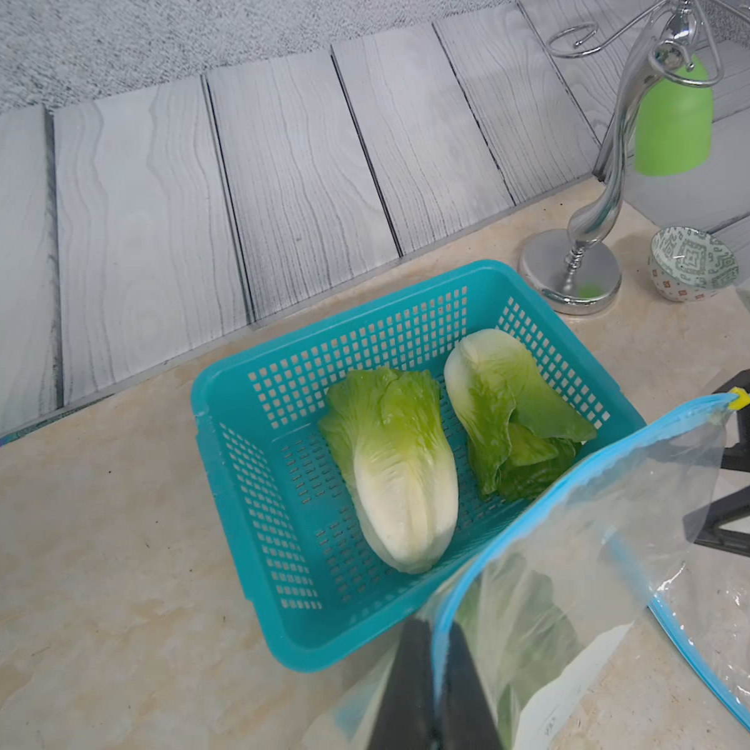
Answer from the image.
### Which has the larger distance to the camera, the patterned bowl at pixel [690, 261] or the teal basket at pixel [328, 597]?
The patterned bowl

